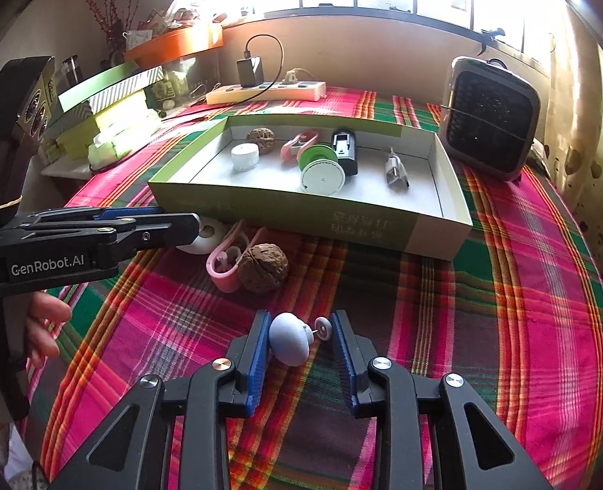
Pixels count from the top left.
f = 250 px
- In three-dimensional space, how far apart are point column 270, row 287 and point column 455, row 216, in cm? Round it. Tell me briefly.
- A string stretched from point column 270, row 287 to point column 455, row 216 would measure 14 centimetres.
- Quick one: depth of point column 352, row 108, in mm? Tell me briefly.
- Seen from the camera, point column 352, row 108 lies at a depth of 368 millimetres.
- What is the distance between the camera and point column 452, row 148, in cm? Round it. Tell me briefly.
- Relative to the camera, point column 452, row 148 sits at a depth of 23 centimetres.
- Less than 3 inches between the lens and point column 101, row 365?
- No
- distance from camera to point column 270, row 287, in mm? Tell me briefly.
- From where the picture was taken, point column 270, row 287 is about 130 millimetres away.
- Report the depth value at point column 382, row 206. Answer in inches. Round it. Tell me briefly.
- Point column 382, row 206 sits 5 inches from the camera.
